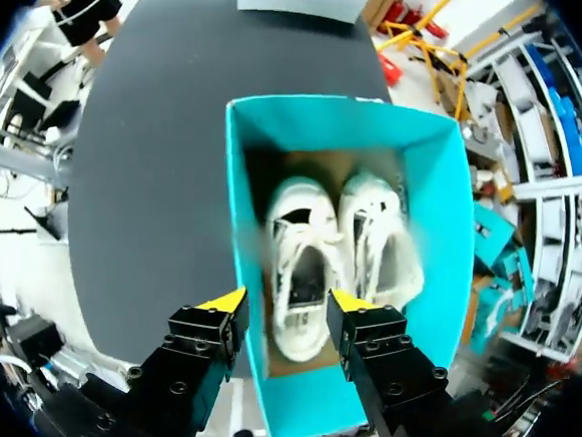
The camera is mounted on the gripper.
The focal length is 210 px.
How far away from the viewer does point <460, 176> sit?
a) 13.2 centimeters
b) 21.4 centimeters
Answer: b
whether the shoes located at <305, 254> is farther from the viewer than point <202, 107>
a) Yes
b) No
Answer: b
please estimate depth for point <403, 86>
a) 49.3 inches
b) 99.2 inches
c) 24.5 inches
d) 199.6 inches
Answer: a
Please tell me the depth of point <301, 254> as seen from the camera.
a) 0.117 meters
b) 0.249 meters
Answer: b
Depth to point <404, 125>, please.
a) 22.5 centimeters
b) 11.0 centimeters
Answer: a
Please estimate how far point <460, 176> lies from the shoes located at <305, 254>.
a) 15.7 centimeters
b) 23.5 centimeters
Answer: b
